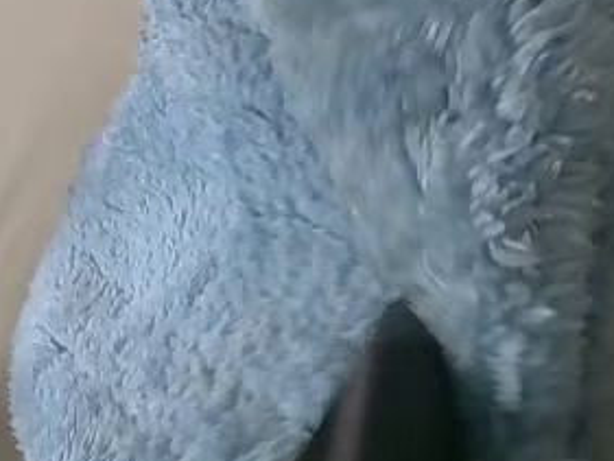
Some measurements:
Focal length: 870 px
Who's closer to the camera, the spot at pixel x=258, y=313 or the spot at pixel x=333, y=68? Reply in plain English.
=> That would be the spot at pixel x=333, y=68.
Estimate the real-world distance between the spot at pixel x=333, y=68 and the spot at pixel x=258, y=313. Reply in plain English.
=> That's roughly 34 millimetres.
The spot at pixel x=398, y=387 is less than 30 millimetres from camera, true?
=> No.
